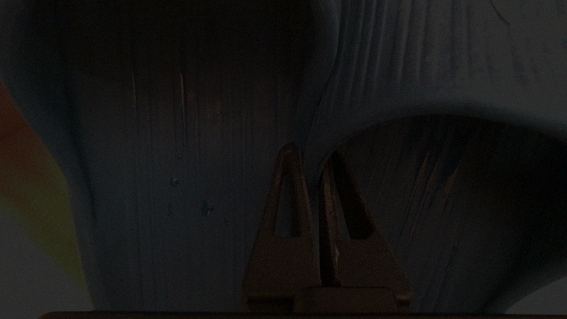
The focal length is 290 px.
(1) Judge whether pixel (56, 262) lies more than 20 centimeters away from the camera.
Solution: yes
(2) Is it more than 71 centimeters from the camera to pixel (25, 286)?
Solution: no
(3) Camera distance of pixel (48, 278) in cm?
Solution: 31.7
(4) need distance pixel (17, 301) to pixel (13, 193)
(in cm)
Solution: 11.6
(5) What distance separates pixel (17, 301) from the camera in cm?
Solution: 30.8
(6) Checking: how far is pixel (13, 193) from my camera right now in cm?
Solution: 30.2
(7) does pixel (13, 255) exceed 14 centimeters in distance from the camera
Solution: yes
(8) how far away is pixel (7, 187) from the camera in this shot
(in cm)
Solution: 30.1
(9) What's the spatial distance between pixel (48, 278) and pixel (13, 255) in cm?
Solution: 4.2
